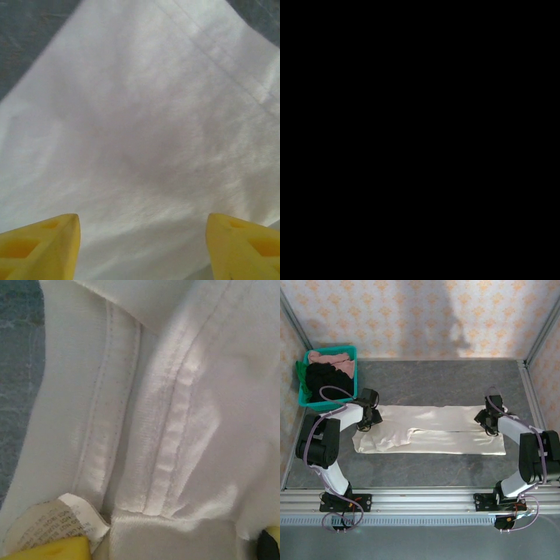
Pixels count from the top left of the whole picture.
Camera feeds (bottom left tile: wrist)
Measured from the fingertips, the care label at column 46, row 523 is 0.039 m away.
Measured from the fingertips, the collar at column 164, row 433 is 0.036 m away.
